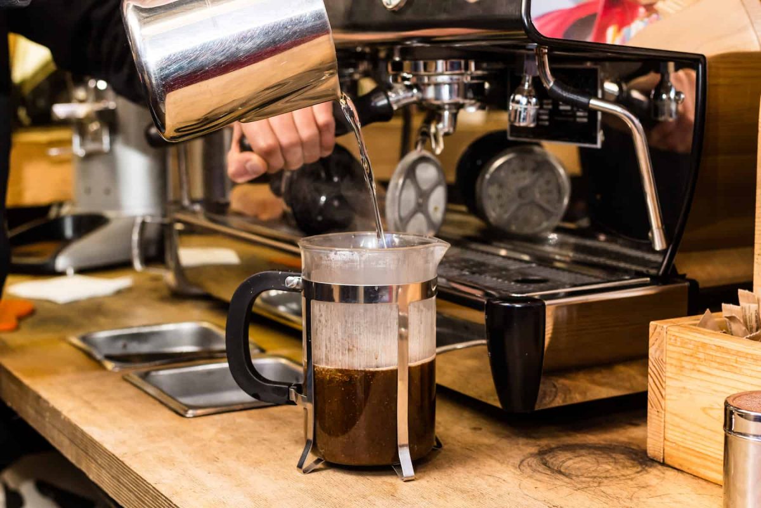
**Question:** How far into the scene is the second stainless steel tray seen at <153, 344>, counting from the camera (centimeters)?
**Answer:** 145 centimeters

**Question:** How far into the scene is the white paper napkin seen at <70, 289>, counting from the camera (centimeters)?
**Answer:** 167 centimeters

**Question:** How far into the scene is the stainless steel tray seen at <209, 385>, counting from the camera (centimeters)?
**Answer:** 130 centimeters

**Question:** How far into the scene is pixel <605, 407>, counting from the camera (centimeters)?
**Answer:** 118 centimeters

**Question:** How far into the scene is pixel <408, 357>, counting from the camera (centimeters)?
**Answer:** 103 centimeters

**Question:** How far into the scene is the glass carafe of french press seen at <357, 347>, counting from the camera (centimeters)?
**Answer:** 103 centimeters

